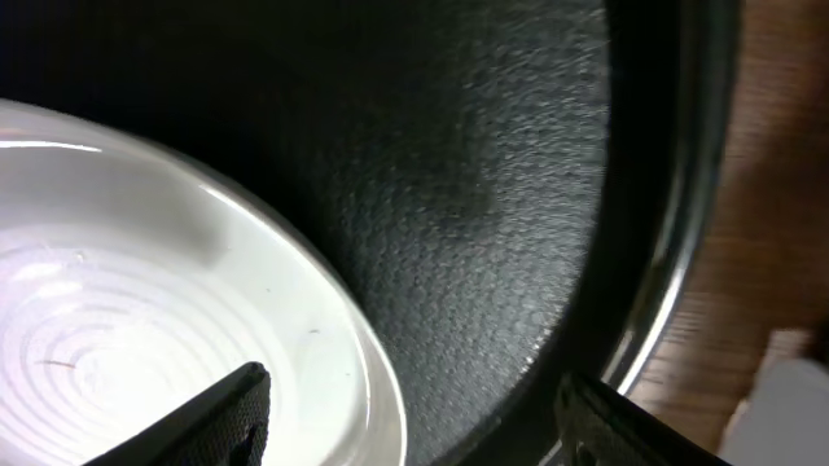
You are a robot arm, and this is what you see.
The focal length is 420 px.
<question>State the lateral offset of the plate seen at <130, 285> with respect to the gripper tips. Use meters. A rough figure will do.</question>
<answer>0.08 meters left or so.</answer>
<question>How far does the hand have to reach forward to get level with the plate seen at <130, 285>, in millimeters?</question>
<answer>Still 30 millimeters.</answer>
